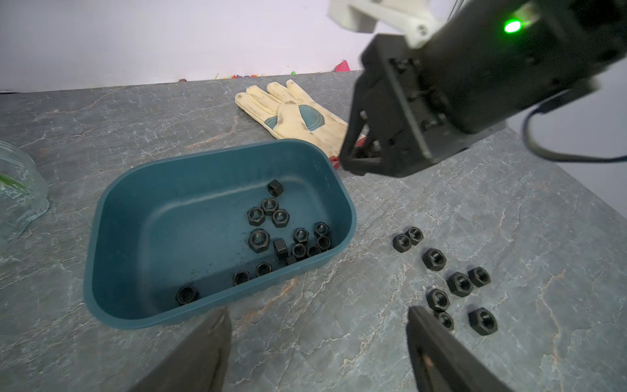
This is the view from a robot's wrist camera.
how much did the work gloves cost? There's no way to tell from the photo what the gloves cost.
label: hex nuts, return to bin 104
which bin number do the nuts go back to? bin 104
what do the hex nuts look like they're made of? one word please metal
State the lateral offset of the spot at column 298, row 115 with respect to the gripper tips. left: 3.1 cm
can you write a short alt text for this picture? A robot gripper hovers over a gray marbled table with a teal bin, dark nuts and work gloves.
